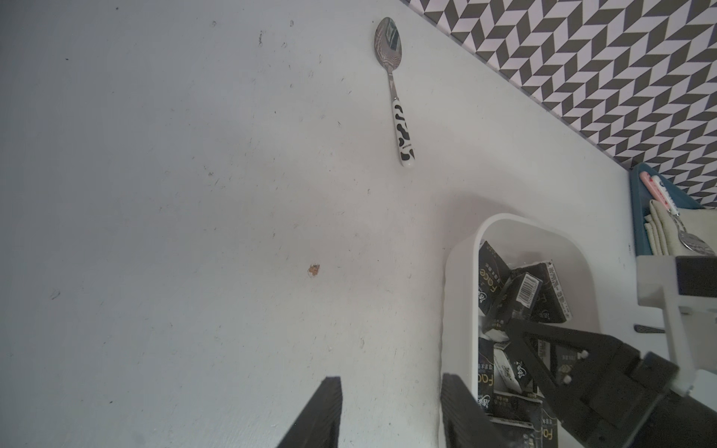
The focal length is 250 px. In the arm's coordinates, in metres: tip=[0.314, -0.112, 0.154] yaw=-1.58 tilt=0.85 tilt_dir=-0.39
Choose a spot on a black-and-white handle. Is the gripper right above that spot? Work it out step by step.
Black-and-white handle: at (399, 118)
Going straight down, the gripper lands at: (308, 341)
Gap right in the picture: about 0.091 m
Gap up in the picture: about 0.236 m
Picture right, in the arm's axes = (cos(yaw), sin(yaw)) = (cos(-1.58), sin(-1.58)) = (-0.009, -1.000)
Picture up, in the arm's axes = (-sin(yaw), cos(yaw)) = (1.000, -0.009)
Move = gap right * picture right + gap up * picture up = 0.091 * (-0.009, -1.000) + 0.236 * (1.000, -0.009) = (0.235, -0.093) m
Goal = tip + move = (0.314, -0.112) + (0.235, -0.093) = (0.549, -0.205) m
Distance to move = sqrt(0.235^2 + (-0.093)^2) = 0.253 m
Lined up (within 0.02 m)? 0.253 >= 0.02, so no
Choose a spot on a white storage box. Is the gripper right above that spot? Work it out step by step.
White storage box: at (524, 241)
Going straight down, the gripper lands at: (308, 341)
Gap right in the picture: about 0.232 m
Gap up in the picture: about 0.097 m
Picture right, in the arm's axes = (cos(yaw), sin(yaw)) = (cos(-1.58), sin(-1.58)) = (-0.009, -1.000)
Picture up, in the arm's axes = (-sin(yaw), cos(yaw)) = (1.000, -0.009)
Move = gap right * picture right + gap up * picture up = 0.232 * (-0.009, -1.000) + 0.097 * (1.000, -0.009) = (0.095, -0.233) m
Goal = tip + move = (0.314, -0.112) + (0.095, -0.233) = (0.409, -0.345) m
Distance to move = sqrt(0.095^2 + (-0.233)^2) = 0.252 m
Lined up (within 0.02 m)? 0.252 >= 0.02, so no
